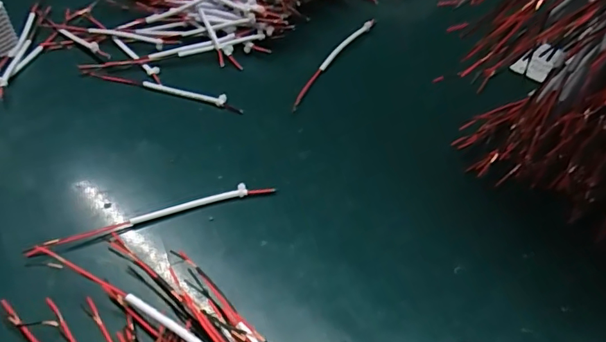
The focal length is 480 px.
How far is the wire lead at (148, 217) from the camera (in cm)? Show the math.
Edge pixels: (25, 254), (272, 189)
Real size ≈ 16.1 cm
Size in the image = √((272 - 25)² + (254 - 189)²) = 255 px
Distance = focal length · real size / size in the image = 480 · 16.1 / 255 = 30.3 cm
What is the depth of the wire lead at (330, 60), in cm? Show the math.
Edge pixels: (374, 19), (292, 107)
Real size ≈ 10.4 cm
Size in the image = √((374 - 292)² + (107 - 19)²) = 120 px
Distance = focal length · real size / size in the image = 480 · 10.4 / 120 = 41.6 cm
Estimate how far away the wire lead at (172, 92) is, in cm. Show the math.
Edge pixels: (84, 71), (242, 110)
Real size ≈ 13.5 cm
Size in the image = √((242 - 84)² + (110 - 71)²) = 163 px
Distance = focal length · real size / size in the image = 480 · 13.5 / 163 = 39.8 cm
